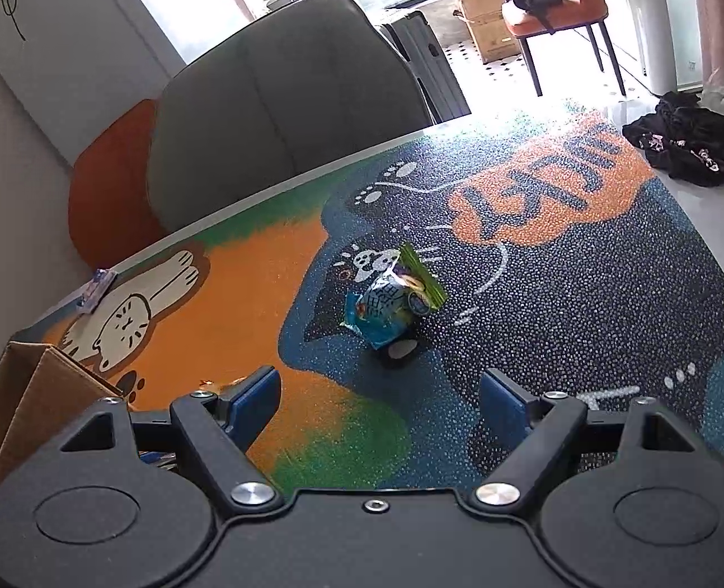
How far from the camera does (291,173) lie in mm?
631

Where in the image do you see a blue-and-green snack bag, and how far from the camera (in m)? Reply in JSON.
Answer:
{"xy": [391, 299], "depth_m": 0.224}

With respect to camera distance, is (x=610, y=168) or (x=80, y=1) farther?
(x=80, y=1)

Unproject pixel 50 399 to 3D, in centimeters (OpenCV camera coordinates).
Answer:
(-22.0, 7.7, 22.9)

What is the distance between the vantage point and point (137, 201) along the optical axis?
0.85 meters

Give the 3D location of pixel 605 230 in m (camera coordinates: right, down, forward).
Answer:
(0.139, -0.035, 0.209)

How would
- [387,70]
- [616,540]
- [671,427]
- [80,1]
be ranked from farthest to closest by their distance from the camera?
[80,1]
[387,70]
[671,427]
[616,540]

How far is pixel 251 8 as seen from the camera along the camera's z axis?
1.08 meters

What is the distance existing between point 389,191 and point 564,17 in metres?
1.45

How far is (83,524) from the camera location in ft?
0.14

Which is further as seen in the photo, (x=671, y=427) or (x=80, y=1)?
(x=80, y=1)

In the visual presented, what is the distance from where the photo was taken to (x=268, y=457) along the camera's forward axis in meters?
0.22

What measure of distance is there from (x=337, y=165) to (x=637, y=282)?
0.31 meters

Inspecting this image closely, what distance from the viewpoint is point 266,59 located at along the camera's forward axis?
1.780 feet

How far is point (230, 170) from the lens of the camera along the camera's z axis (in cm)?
62.7

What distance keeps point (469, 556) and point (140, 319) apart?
0.44m

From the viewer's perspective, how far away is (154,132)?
1.963 ft

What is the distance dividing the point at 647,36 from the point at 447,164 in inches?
60.71
